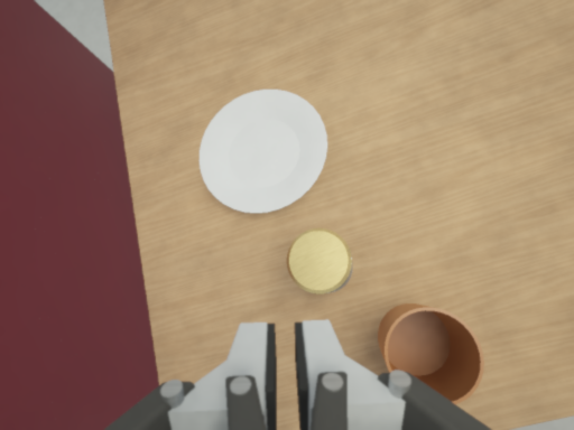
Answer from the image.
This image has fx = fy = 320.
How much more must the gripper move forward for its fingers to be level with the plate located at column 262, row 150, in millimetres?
449

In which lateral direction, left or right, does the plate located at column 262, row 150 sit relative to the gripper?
left

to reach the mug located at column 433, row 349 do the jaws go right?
Yes

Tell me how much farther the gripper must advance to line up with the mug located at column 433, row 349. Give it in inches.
9

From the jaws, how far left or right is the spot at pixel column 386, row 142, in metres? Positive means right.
+0.16

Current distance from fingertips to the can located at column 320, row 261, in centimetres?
26

